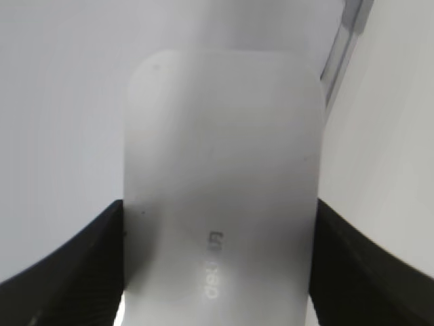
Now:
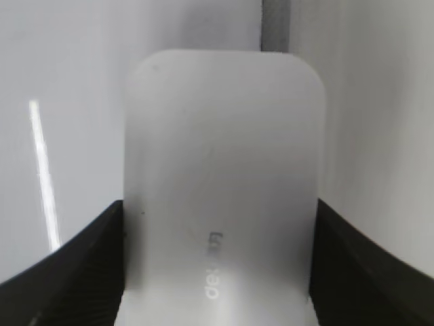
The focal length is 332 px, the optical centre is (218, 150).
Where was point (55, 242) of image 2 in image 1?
hidden
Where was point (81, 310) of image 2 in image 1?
on the gripper
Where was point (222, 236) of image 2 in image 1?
moved
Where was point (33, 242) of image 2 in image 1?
hidden
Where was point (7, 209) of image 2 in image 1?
hidden
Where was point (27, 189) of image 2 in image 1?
hidden
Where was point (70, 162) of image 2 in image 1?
hidden
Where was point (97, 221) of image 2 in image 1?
on the gripper
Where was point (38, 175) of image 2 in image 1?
hidden
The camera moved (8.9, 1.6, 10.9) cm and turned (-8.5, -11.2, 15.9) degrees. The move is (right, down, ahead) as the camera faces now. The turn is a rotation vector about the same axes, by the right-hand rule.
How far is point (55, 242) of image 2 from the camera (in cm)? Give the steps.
Match in image 1: hidden, so can't triangulate
Depth ≈ 21.9 cm
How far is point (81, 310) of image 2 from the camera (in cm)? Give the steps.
Match in image 1: it moves with the camera, so can't triangulate
Depth ≈ 7.5 cm
